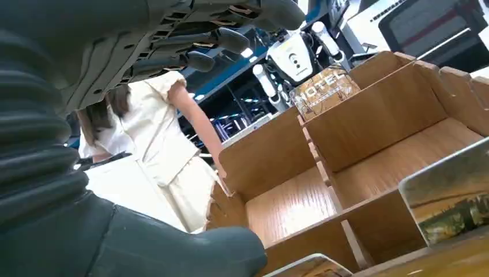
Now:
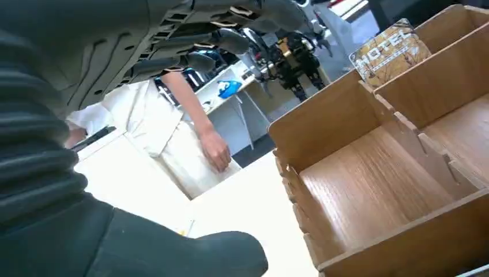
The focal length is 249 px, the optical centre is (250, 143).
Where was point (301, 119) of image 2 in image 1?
[247, 148]
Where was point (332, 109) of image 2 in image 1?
[275, 141]
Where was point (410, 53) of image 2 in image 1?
[343, 92]
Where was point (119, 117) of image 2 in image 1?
[139, 147]
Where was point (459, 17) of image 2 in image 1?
[389, 62]
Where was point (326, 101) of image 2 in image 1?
[269, 133]
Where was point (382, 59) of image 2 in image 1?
[318, 97]
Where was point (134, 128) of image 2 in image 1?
[149, 158]
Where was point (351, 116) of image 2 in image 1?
[294, 149]
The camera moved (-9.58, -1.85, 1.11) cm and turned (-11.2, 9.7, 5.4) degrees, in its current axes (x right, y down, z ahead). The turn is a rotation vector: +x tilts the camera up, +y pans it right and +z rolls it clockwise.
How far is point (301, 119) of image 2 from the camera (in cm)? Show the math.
Match in image 1: (247, 148)
Lens distortion: small
Corrected for the turn = (247, 148) rotated by (11.2, -9.7, -5.4) degrees = (202, 101)
Disparity in x = 202 − 301 = -99 px
Pixels from centre = 202 − 250 = -48 px
Depth = (focal length × move right − pixels from centre × move ahead) / disparity = (249 × (-9.58) − (-48) × 1.11) / (-99) = (-2385.42 − (-53.28)) / (-99) = -2332.14 / (-99) = 23.6 cm
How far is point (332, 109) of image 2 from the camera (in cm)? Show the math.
Match in image 1: (275, 141)
Lens distortion: small
Corrected for the turn = (275, 141) rotated by (11.2, -9.7, -5.4) degrees = (230, 91)
Disparity in x = 230 − 332 = -102 px
Pixels from centre = 230 − 250 = -20 px
Depth = (focal length × move right − pixels from centre × move ahead) / disparity = (249 × (-9.58) − (-20) × 1.11) / (-102) = (-2385.42 − (-22.2)) / (-102) = -2363.22 / (-102) = 23.2 cm
